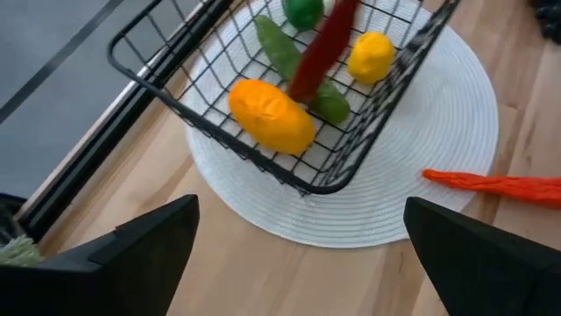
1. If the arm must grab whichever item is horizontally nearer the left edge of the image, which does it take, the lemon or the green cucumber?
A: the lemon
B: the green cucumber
B
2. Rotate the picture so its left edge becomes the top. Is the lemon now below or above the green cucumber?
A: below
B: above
A
